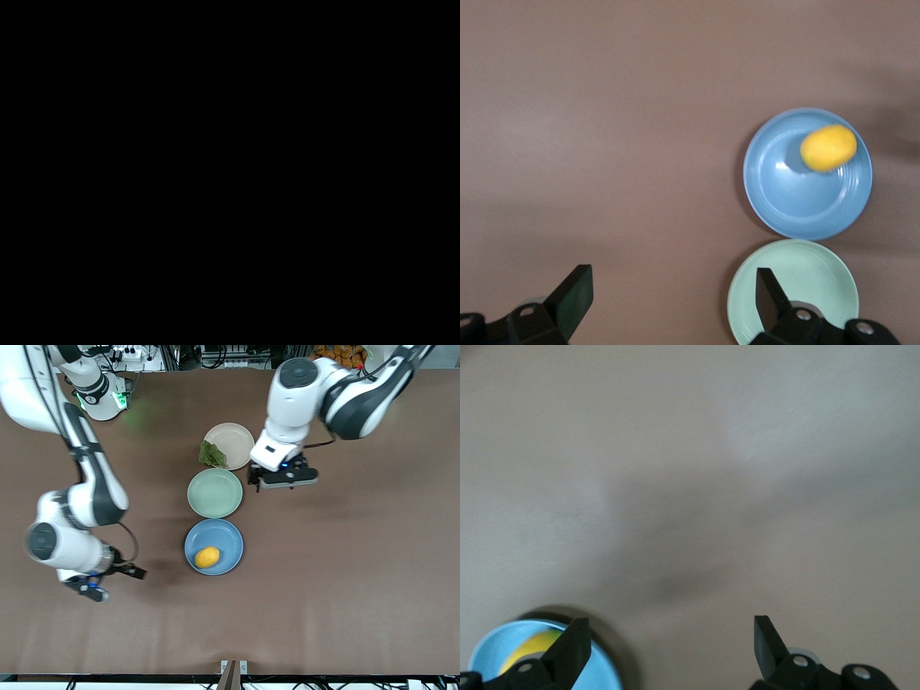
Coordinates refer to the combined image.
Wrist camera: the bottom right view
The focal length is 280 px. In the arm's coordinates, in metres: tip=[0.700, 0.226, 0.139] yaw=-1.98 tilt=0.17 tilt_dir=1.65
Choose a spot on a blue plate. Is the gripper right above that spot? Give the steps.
Blue plate: at (492, 650)
Spot straight below the gripper: (700, 548)
Offset right in the image ≈ -0.242 m
Offset up in the image ≈ -0.123 m
Image right, in the arm's axes = (cos(yaw), sin(yaw)) = (cos(-1.98), sin(-1.98)) = (-0.398, -0.917)
Image up, in the arm's axes = (-sin(yaw), cos(yaw)) = (0.917, -0.398)
Move = offset right × image right + offset up × image up = -0.242 × (-0.398, -0.917) + (-0.123) × (0.917, -0.398) = (-0.016, 0.271) m
Target = tip + move = (0.700, 0.226) + (-0.016, 0.271) = (0.684, 0.497) m
Length of the move = √((-0.016)² + 0.271²) = 0.271 m
Lined up (within 0.02 m)? 0.271 ≥ 0.02, so no
